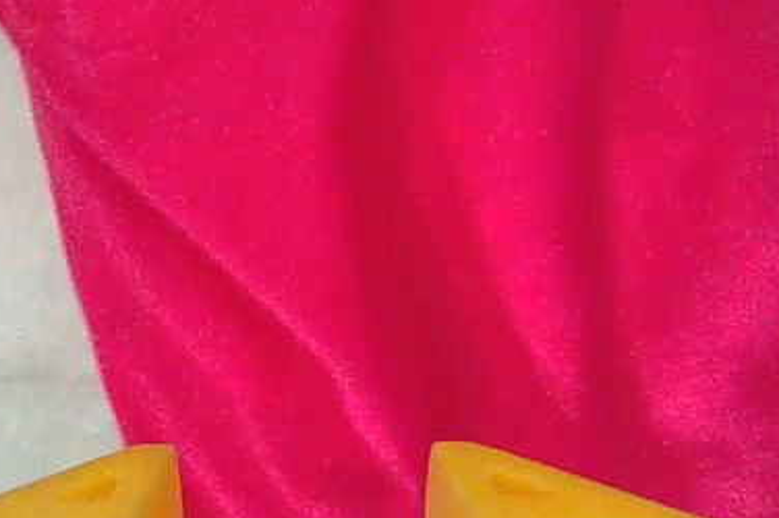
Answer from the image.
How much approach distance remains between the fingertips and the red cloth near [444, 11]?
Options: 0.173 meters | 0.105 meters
0.105 meters

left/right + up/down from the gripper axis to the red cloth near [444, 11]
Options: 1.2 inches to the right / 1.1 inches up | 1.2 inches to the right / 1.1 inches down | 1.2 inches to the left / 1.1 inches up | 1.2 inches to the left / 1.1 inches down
1.2 inches to the right / 1.1 inches up

